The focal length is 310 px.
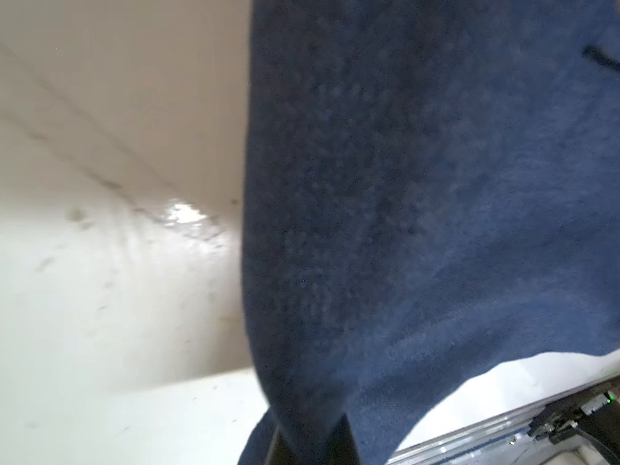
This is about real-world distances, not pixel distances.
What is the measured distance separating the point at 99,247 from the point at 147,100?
45 millimetres

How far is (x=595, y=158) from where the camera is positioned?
0.095 m

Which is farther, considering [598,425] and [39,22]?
[598,425]

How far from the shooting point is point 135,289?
10.5 cm

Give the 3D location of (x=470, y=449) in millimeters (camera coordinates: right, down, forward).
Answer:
(204, 257, 392)

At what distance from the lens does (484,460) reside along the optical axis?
1.492 ft

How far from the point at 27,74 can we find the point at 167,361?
10.4 centimetres

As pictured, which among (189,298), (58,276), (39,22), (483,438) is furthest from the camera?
(483,438)

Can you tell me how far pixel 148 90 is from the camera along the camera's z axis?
0.242ft

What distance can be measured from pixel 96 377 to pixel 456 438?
367 millimetres

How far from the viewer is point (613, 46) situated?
0.075 m

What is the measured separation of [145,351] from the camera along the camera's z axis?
123 millimetres

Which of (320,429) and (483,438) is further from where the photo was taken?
(483,438)

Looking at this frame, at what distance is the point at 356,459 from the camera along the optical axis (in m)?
0.067

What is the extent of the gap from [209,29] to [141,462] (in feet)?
0.658

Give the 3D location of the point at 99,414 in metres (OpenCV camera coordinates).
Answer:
(-0.091, 0.074, 0.136)

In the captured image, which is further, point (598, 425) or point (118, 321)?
point (598, 425)

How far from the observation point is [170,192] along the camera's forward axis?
0.295 ft

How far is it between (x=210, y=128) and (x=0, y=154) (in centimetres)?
4.7

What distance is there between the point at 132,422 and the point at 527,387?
0.359 meters

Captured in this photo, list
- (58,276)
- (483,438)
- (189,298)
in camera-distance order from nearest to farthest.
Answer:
(58,276) → (189,298) → (483,438)

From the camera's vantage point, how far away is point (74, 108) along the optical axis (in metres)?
0.072

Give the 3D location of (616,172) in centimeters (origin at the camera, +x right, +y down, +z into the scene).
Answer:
(10.3, -1.9, 10.3)
